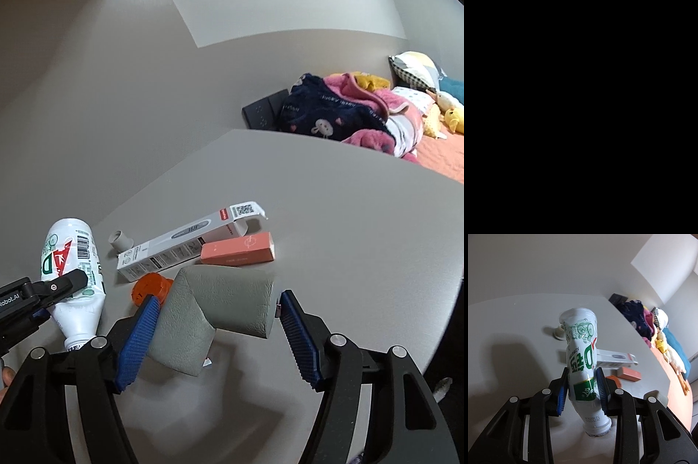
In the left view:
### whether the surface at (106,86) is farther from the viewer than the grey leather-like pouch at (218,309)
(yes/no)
yes

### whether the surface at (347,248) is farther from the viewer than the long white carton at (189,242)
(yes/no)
no

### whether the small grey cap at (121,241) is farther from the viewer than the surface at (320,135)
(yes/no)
no

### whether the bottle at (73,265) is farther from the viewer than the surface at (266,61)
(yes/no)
no

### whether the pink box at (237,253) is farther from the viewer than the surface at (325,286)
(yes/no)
yes

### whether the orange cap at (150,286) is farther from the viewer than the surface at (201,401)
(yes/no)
yes

